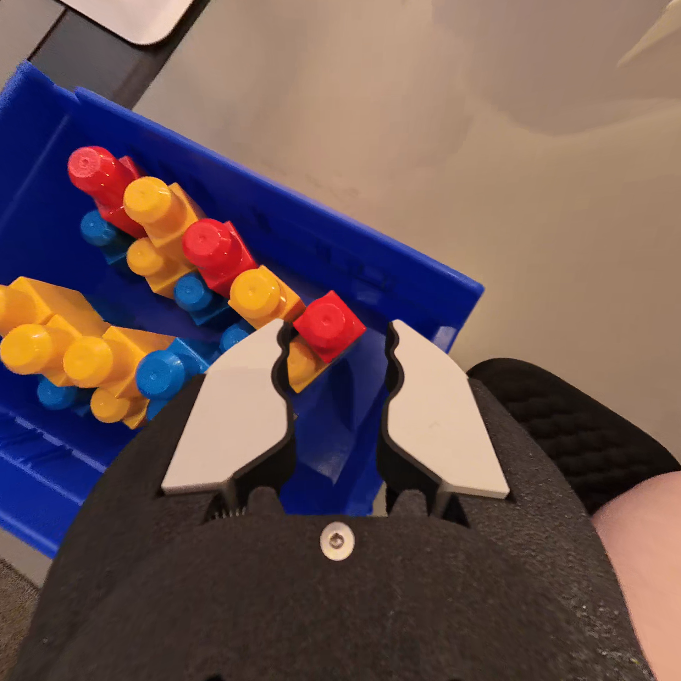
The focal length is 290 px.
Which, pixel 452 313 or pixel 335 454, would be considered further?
pixel 335 454

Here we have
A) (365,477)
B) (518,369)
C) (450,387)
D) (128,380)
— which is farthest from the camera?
(518,369)

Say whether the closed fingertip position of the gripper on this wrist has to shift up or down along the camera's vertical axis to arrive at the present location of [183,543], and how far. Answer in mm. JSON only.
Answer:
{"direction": "down", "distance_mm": 42}

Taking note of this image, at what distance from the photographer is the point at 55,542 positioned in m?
0.140

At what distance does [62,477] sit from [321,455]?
164 millimetres

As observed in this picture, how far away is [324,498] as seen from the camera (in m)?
0.228

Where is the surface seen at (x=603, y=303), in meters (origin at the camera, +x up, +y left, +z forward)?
(0.031, -0.219, 0.238)

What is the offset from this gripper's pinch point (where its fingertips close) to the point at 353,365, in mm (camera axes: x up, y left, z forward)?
(-29, -12, 95)

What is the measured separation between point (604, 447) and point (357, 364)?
0.633ft

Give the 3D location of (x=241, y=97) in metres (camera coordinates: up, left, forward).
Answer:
(0.223, 0.091, 0.263)

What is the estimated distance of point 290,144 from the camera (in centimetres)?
25.8

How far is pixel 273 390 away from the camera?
0.086m

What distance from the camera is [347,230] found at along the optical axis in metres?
0.150

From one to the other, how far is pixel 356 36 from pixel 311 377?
0.315 m

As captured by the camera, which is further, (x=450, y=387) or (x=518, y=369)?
(x=518, y=369)

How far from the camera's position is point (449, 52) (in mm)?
259

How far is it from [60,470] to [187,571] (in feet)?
0.655

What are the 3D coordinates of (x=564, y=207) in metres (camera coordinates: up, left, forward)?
(0.114, -0.192, 0.245)

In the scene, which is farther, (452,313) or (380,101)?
(380,101)

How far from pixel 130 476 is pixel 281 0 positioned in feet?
1.329

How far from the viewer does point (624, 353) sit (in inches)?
9.23

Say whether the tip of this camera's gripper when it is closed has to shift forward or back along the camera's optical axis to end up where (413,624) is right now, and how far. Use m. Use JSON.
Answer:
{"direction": "back", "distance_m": 0.104}

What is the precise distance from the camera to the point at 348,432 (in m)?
0.235

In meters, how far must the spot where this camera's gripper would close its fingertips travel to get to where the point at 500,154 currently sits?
0.235

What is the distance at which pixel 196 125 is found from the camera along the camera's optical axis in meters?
0.262

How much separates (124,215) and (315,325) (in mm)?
146

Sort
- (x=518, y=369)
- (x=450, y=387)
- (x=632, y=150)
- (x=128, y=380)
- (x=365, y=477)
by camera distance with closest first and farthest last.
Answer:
(x=450, y=387) → (x=128, y=380) → (x=365, y=477) → (x=518, y=369) → (x=632, y=150)
